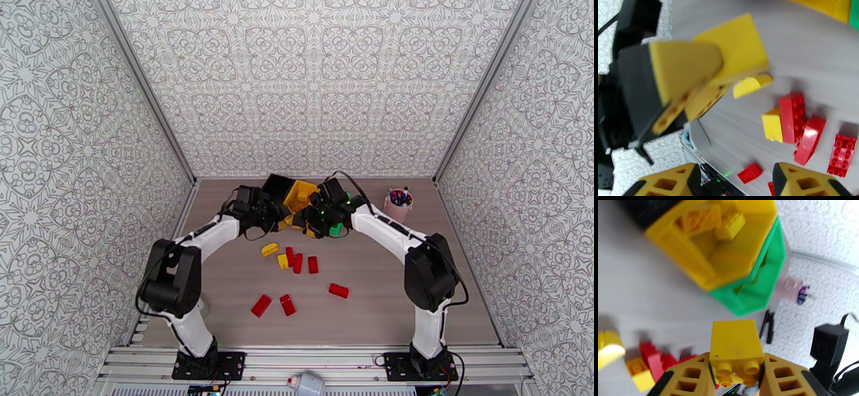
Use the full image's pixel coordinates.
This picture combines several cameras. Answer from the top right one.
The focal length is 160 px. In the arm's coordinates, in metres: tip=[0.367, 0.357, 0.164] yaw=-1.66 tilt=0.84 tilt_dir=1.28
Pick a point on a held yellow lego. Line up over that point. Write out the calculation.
Held yellow lego: pixel (740, 49)
Going straight down, the gripper lands at: (826, 103)
Gap right in the picture ≈ -0.017 m
Gap up in the picture ≈ 0.068 m
Picture right, in the arm's axes = (cos(yaw), sin(yaw)) = (cos(-1.66), sin(-1.66)) = (-0.089, -0.996)
Picture up, in the arm's axes = (-sin(yaw), cos(yaw)) = (0.996, -0.089)
Move = gap right × picture right + gap up × picture up = -0.017 × (-0.089, -0.996) + 0.068 × (0.996, -0.089) = (0.069, 0.011) m
Goal = tip + move = (0.367, 0.357) + (0.069, 0.011) = (0.436, 0.368) m
Distance to move = √(0.069² + 0.011²) = 0.070 m
Already lined up (within 0.02 m)? 0.070 ≥ 0.02, so no
